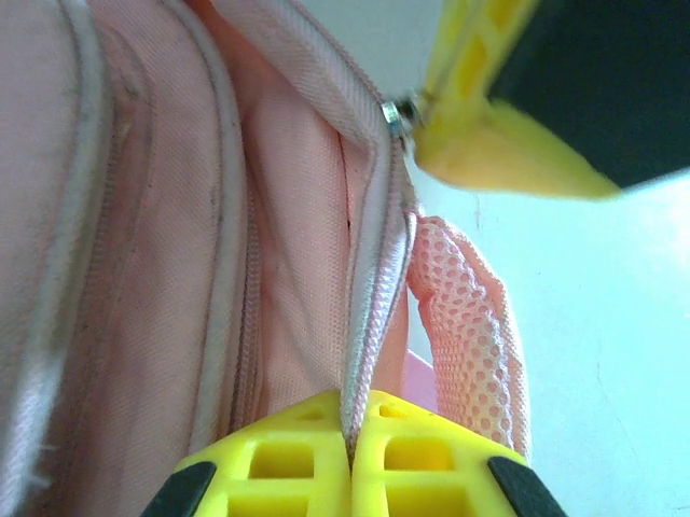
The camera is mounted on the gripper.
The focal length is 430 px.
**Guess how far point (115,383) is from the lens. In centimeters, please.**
around 10.7 cm

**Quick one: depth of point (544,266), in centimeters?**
around 20.6 cm

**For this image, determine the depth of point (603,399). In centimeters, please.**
around 19.4 cm

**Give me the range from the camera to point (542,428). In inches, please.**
around 7.3 in

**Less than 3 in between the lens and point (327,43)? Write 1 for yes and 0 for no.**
0

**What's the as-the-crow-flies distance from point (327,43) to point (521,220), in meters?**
around 0.148 m

